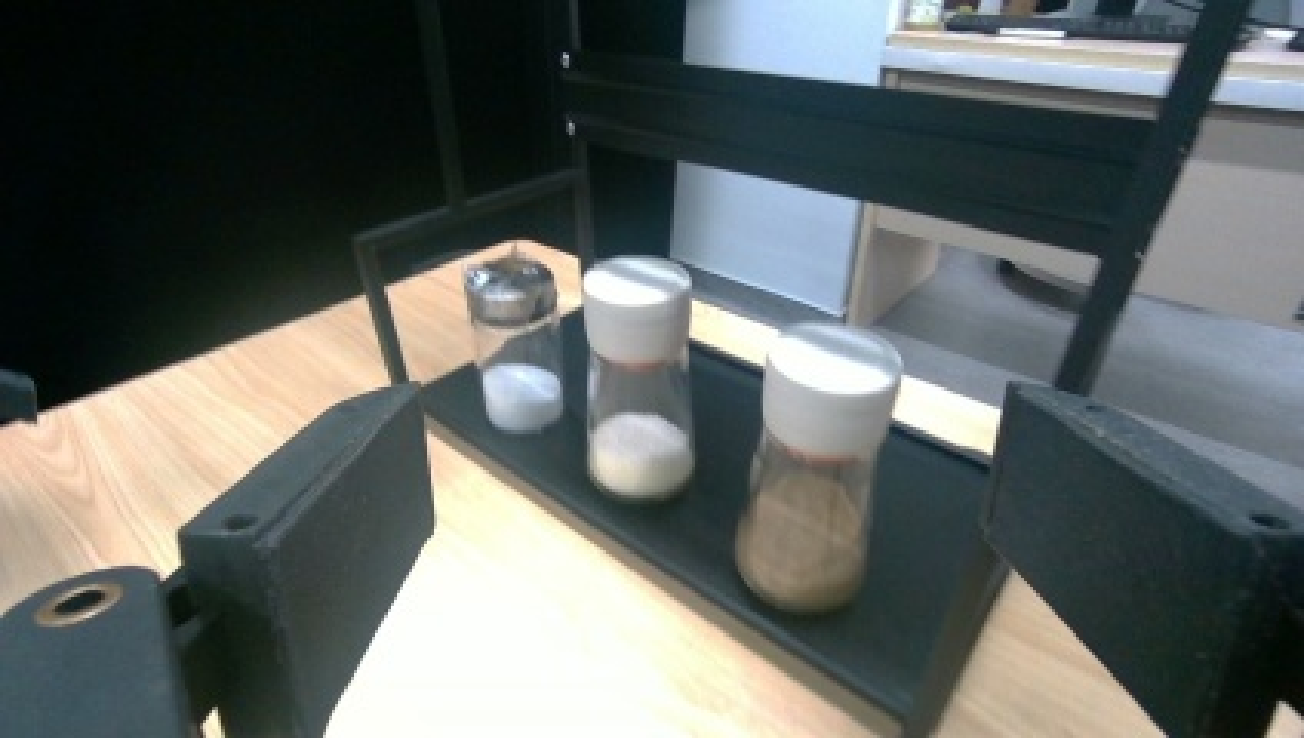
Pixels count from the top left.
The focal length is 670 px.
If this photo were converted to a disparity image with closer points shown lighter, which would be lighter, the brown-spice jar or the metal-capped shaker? the brown-spice jar
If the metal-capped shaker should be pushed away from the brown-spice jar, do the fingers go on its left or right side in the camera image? right
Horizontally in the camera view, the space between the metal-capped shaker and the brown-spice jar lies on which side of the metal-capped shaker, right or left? right
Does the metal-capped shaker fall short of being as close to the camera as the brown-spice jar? yes
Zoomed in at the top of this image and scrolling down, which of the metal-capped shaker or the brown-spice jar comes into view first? the metal-capped shaker
